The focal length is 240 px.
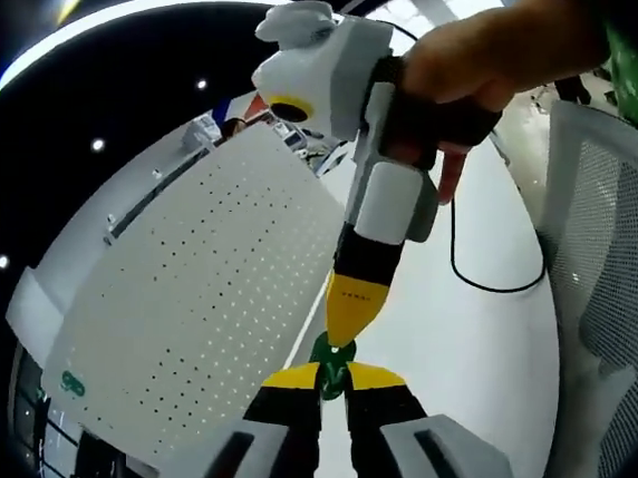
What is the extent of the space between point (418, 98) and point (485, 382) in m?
0.25

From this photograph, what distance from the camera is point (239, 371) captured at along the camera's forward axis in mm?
333

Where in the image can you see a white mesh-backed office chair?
(618, 314)

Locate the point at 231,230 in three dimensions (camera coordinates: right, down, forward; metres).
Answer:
(-0.156, -0.017, 0.401)

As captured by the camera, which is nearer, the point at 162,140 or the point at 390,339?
the point at 390,339

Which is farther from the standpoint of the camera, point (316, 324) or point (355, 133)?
point (316, 324)

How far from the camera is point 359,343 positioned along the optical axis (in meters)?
0.32

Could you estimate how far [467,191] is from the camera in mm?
385

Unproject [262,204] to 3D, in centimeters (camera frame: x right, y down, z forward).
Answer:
(-11.3, -7.0, 46.1)

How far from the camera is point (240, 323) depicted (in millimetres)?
364

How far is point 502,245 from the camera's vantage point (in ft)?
0.82

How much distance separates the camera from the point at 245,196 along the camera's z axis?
0.44 metres

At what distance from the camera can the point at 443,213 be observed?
1.302 ft

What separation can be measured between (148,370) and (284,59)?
392 millimetres

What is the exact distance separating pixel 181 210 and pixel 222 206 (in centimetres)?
7.9

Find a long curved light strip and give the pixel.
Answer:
(132, 6)

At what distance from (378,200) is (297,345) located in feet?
1.33

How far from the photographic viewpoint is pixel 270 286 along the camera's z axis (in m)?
0.42

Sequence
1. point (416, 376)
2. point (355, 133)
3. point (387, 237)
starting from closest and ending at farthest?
point (387, 237), point (355, 133), point (416, 376)
